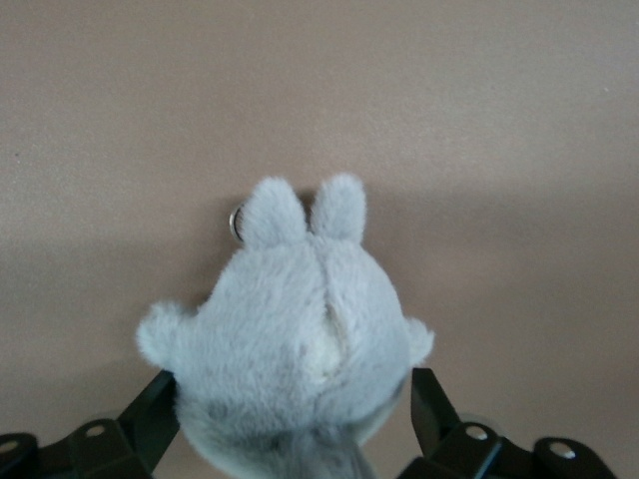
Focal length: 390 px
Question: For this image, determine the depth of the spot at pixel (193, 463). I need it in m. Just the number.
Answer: 0.176

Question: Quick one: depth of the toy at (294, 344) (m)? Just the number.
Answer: 0.123

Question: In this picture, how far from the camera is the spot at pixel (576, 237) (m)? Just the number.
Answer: 0.205

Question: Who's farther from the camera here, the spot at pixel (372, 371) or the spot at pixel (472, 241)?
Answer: spot at pixel (472, 241)

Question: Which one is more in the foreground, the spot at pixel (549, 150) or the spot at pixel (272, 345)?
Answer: spot at pixel (272, 345)

